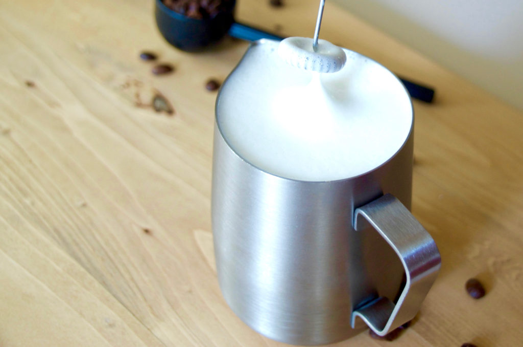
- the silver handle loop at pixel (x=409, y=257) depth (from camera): 0.338 m
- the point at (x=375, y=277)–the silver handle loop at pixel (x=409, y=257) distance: 0.054 m
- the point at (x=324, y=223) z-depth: 0.355 m
